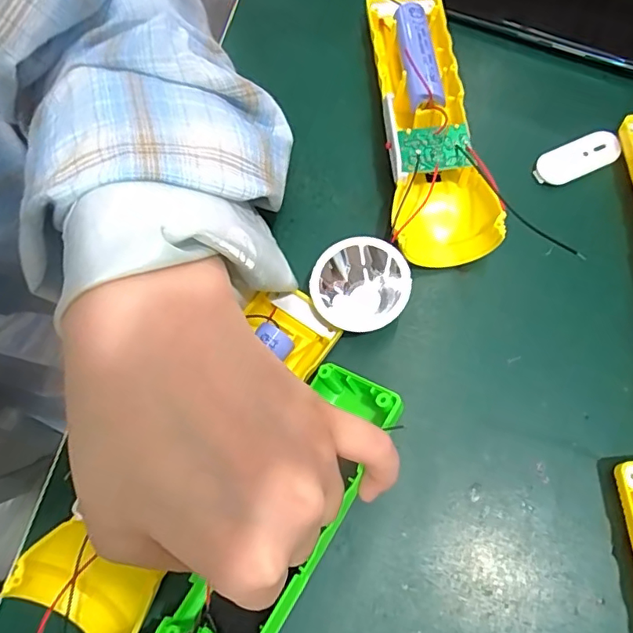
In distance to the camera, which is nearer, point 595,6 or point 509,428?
point 509,428

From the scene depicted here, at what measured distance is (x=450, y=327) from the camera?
0.250m

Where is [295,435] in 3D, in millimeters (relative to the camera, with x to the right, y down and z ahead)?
(-6, 37, 161)

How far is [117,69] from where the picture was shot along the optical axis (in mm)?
212

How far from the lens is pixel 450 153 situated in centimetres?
24.8

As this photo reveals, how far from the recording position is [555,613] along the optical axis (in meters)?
0.207

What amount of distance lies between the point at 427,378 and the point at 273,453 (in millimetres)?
111

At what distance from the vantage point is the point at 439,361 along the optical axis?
0.246 meters

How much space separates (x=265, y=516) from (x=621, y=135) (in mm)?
265

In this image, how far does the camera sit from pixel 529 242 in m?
0.259

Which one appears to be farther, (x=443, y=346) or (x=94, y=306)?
(x=443, y=346)

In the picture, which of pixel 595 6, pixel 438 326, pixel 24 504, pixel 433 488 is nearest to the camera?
pixel 433 488

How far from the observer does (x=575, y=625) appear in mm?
206

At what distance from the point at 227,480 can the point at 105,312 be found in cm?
5.8

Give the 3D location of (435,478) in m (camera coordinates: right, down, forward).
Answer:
(0.055, 0.073, 0.229)

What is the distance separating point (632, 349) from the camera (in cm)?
24.0

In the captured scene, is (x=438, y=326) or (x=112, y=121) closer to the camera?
(x=112, y=121)

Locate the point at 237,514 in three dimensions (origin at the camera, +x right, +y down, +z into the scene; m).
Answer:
(-0.021, 0.055, 0.146)

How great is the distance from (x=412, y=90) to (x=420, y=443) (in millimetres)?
171

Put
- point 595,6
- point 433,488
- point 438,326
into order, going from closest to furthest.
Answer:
1. point 433,488
2. point 438,326
3. point 595,6

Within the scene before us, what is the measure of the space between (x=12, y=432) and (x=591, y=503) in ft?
1.161

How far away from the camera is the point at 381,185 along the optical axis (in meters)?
0.273

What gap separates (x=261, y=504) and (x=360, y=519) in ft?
0.299
